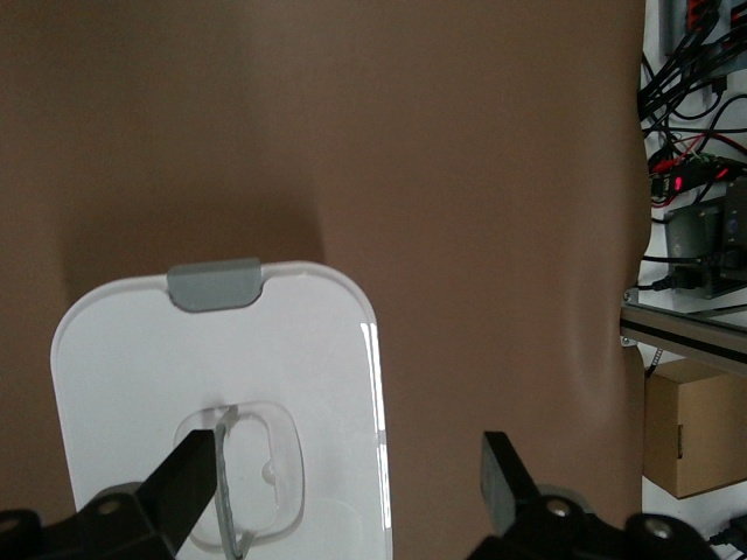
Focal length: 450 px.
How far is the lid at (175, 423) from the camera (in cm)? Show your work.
Actual size ≈ 23.6 cm
Opposite edges: (62, 432), (382, 407)
Apparent size = √((382 − 62)² + (432 − 407)²) = 321 px
Distance = focal length × actual size / apparent size = 450 × 23.6 / 321 = 33.1 cm
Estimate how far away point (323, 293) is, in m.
0.347
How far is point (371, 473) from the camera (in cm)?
38.1
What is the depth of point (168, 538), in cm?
11.9
